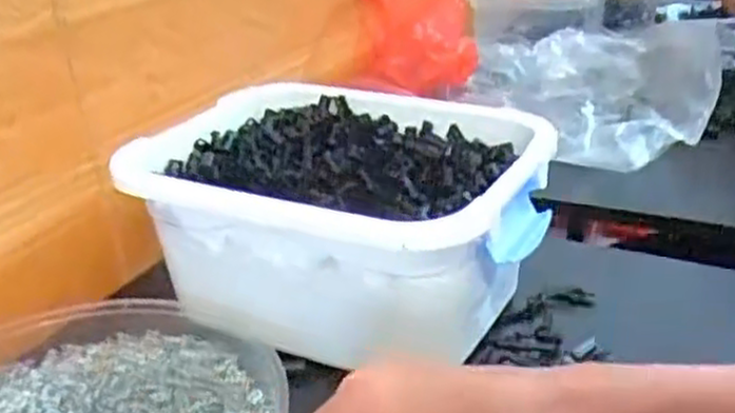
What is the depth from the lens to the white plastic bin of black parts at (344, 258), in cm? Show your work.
Edge pixels: (109, 173), (548, 227)
Real size parallel to the image plane ≈ 29.3 cm
Apparent size = √((548 - 109)² + (227 - 173)²) = 442 px
Focal length ≈ 810 px
Depth = focal length × real size / apparent size = 810 × 29.3 / 442 = 53.7 cm
